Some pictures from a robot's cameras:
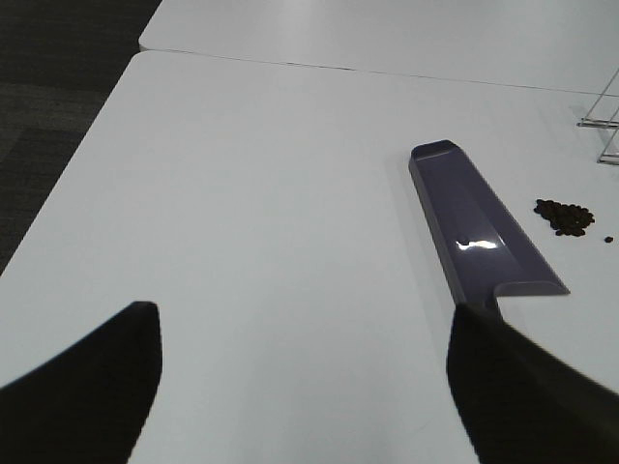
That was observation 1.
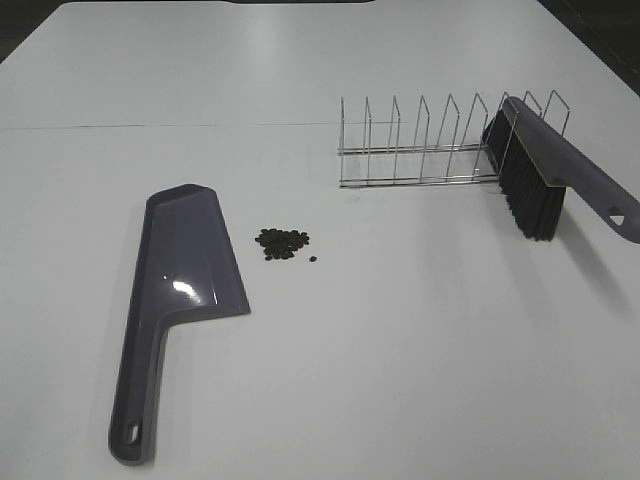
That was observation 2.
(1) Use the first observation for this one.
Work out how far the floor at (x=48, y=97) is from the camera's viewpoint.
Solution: about 191.2 cm
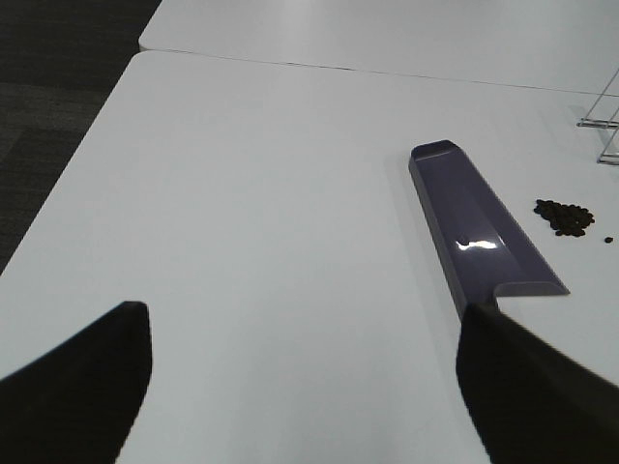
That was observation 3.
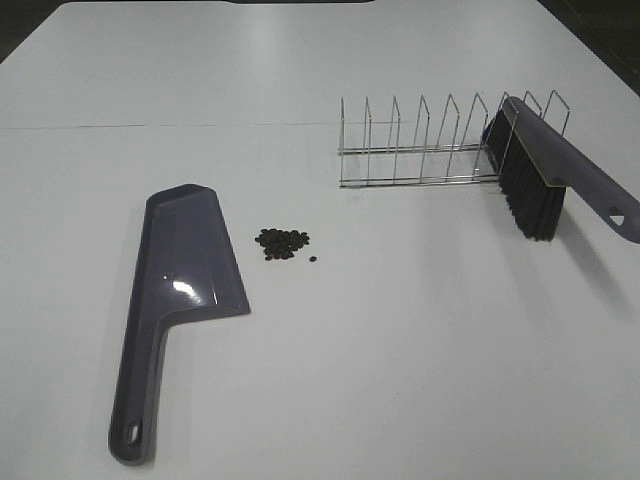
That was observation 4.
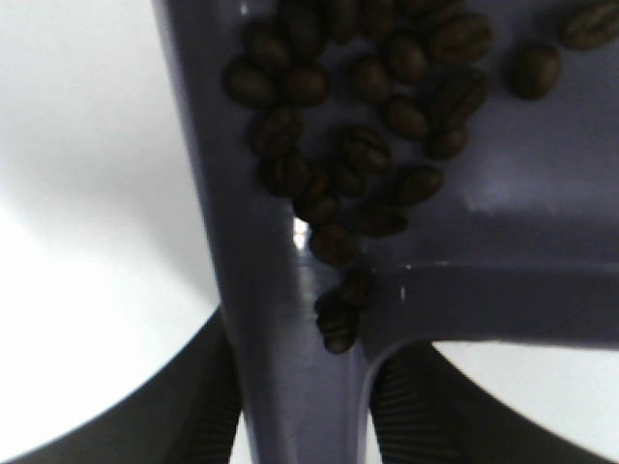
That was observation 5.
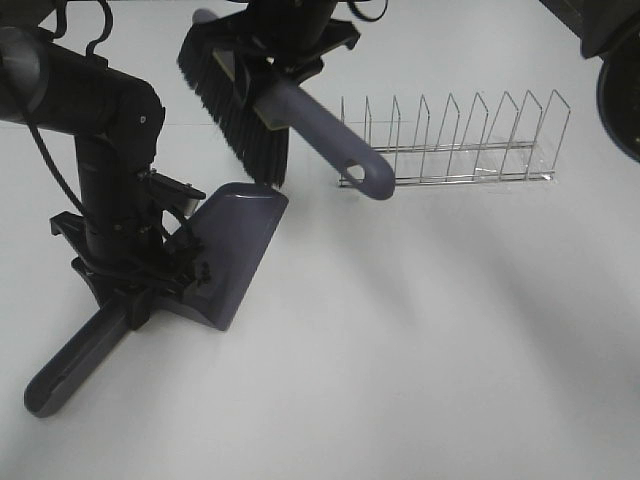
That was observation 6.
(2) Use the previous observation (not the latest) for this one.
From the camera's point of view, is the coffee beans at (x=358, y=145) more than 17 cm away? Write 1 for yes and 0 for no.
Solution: 0
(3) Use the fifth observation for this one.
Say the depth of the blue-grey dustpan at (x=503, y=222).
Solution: about 11.5 cm
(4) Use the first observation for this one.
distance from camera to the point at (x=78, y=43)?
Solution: about 219.7 cm
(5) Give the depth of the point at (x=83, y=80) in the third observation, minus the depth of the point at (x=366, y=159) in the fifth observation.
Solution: 189.6 cm
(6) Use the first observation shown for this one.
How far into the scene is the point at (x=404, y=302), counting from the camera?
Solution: about 42.9 cm
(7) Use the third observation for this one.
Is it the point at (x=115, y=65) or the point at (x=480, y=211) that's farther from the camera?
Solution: the point at (x=115, y=65)
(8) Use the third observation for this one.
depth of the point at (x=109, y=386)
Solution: about 9.7 cm
